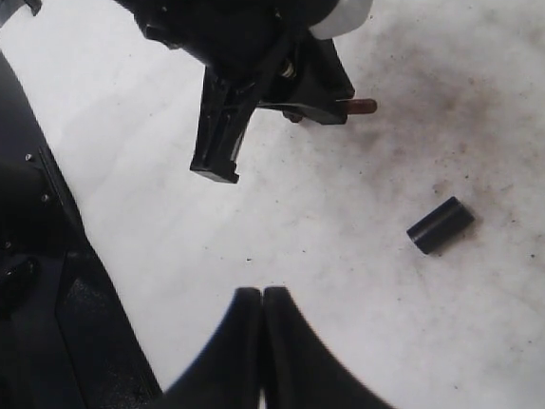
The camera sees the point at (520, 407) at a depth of 0.24 m.
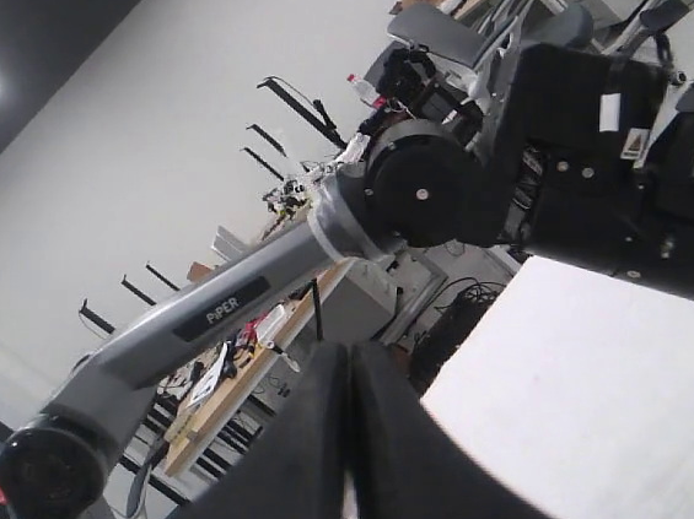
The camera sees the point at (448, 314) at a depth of 2.32 m.
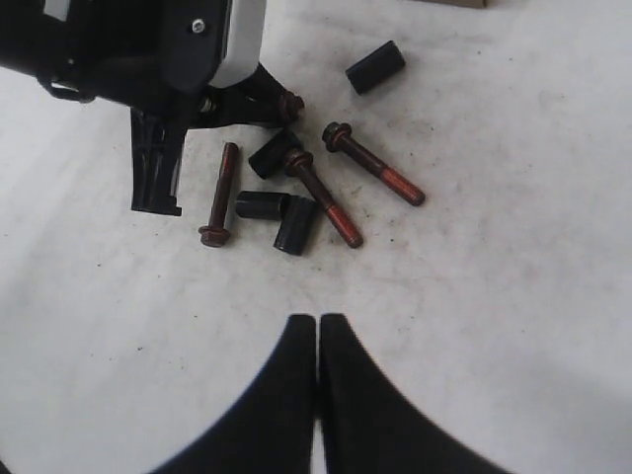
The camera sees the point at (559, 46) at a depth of 0.26 m.
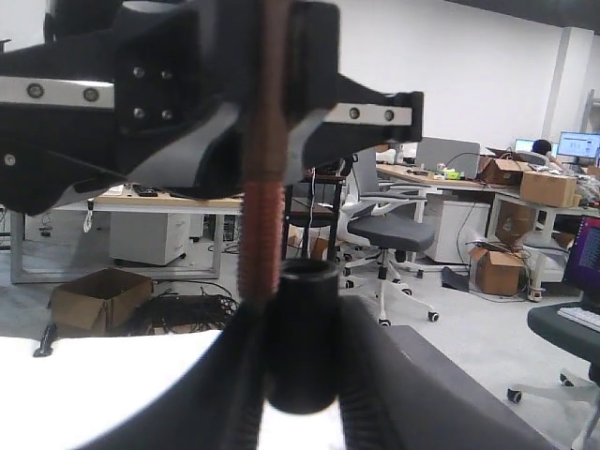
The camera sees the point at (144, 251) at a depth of 3.12 m.
